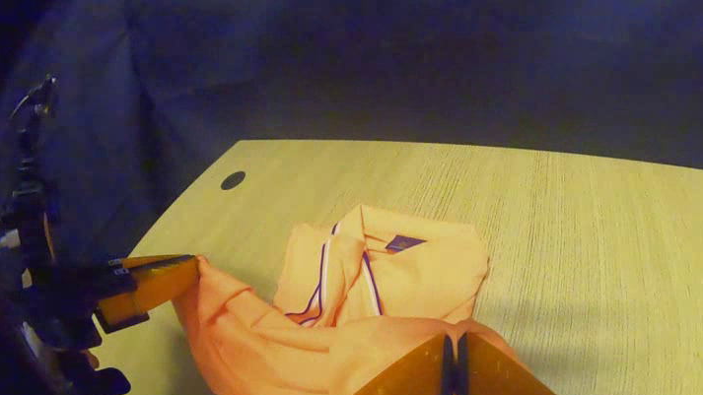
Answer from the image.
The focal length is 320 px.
distance from the dark-trimmed collar near (x=376, y=286) to pixel (x=604, y=337) is roughly 20.6 cm
The distance from pixel (x=293, y=201) to pixel (x=344, y=18) is 30.6 cm.
In the real scene, pixel (x=292, y=167) and pixel (x=305, y=42) are separated by 23.6 cm, point to point.
From the lens, the dark-trimmed collar near (x=376, y=286) is about 27.7 cm away.
Pixel (x=265, y=273) has a depth from the camera of 35.4 cm.
The depth of pixel (x=292, y=167) is 54.2 cm.
The distance between the lens and pixel (x=293, y=201) is 45.6 cm.
